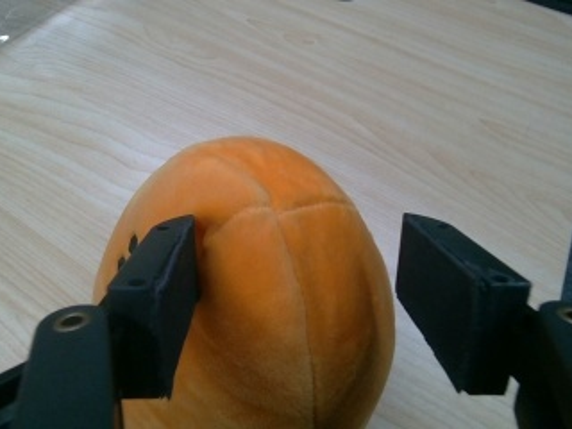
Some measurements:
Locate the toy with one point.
261,295

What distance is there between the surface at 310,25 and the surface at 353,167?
16.2 centimetres

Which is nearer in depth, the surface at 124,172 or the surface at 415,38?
the surface at 124,172

